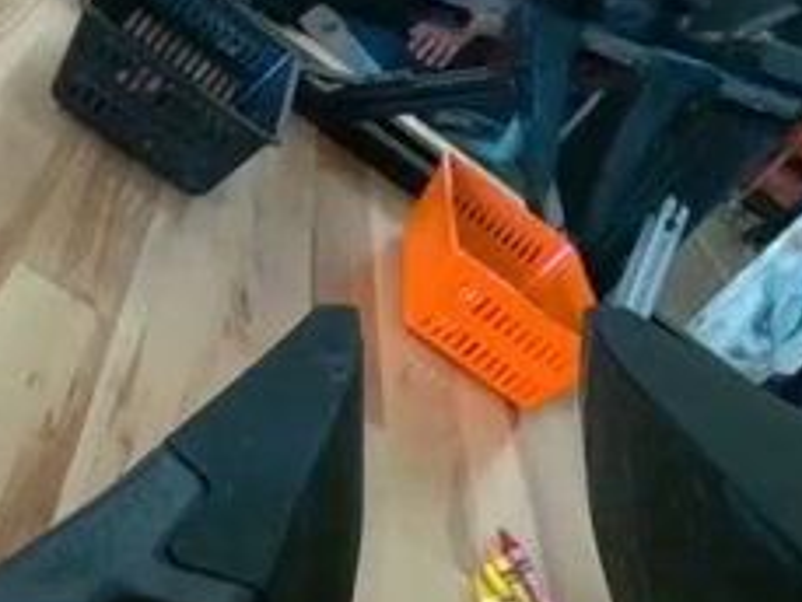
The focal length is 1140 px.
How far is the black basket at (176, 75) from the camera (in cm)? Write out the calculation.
True size ≈ 10.6 cm
Opposite edges: (82, 14), (274, 142)
Size in the image = √((274 − 82)² + (142 − 14)²) = 231 px
Distance = focal length × true size / size in the image = 1140 × 10.6 / 231 = 52.3 cm
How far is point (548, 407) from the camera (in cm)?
65.4
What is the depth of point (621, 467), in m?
0.089
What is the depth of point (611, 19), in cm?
48.3
